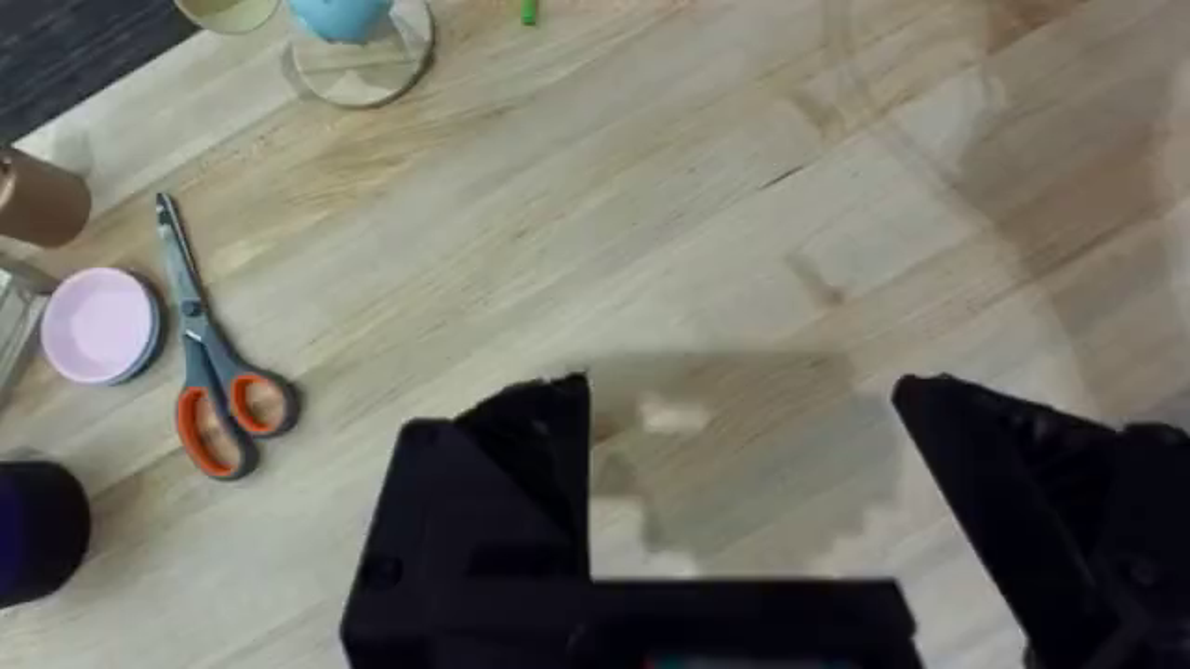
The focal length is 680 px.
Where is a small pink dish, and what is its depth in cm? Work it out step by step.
Pixel: (103, 326)
Edges: (41, 327), (162, 327)
Size in the image = 162 - 41 = 121 px
Physical size ≈ 8.6 cm
Distance from the camera = focal length · physical size / size in the image = 680 · 8.6 / 121 = 48.3 cm
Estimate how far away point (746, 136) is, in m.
0.444
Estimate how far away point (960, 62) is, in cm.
43.4
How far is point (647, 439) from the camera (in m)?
0.425
